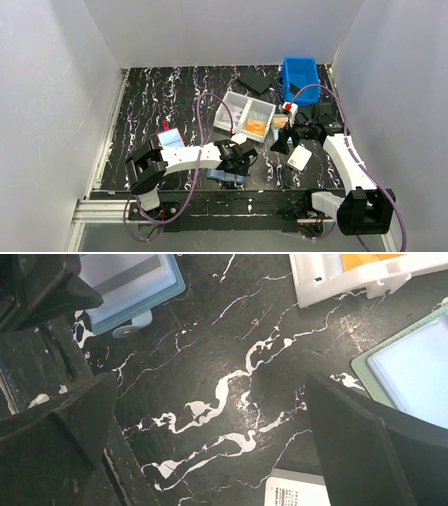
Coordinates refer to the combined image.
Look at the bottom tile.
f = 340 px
Input: Need depth of the teal holder at 434,378 from the camera.
Output: 23.9cm
Input: Does the teal holder at 434,378 appear on the right-hand side relative to the gripper? Return a boolean.
Output: true
